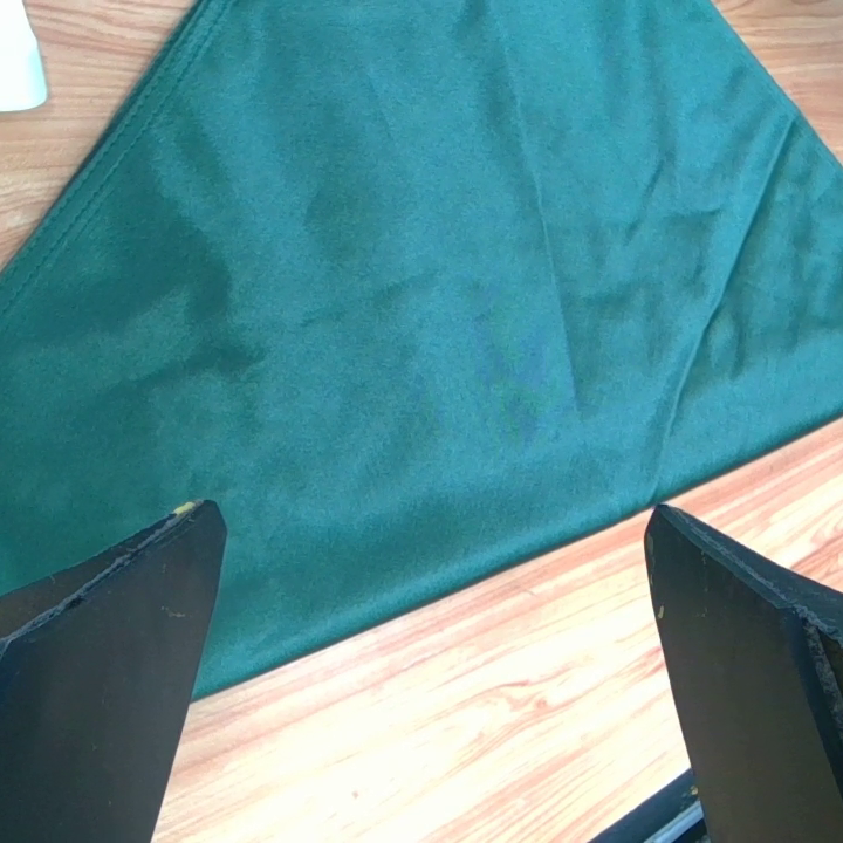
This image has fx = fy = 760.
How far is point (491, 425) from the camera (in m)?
0.300
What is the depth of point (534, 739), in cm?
32.0
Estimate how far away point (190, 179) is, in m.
0.238
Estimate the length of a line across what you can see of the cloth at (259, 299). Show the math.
Real size ≈ 20.1 cm
Edges: (155, 60), (396, 615)
Size in pixels = √((396 − 155)² + (615 − 60)²) = 605 px
